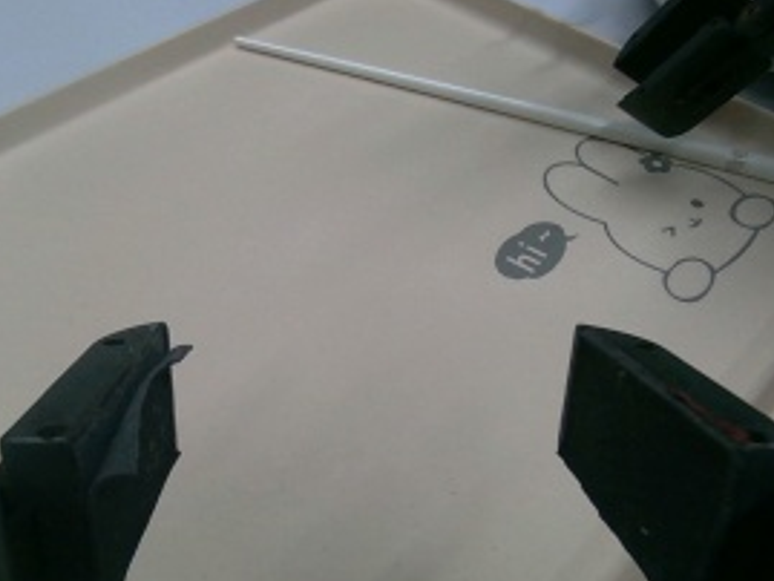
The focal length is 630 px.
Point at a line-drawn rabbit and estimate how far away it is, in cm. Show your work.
Location: (660, 211)
Opposite edges: (596, 141), (734, 258)
Size in pixels = √((734 - 596)² + (258 - 141)²) = 181 px
True size ≈ 8.2 cm
Distance = focal length × true size / size in pixels = 630 × 8.2 / 181 = 28.5 cm
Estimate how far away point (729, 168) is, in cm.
29.1
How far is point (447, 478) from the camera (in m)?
0.211
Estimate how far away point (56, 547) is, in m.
0.072
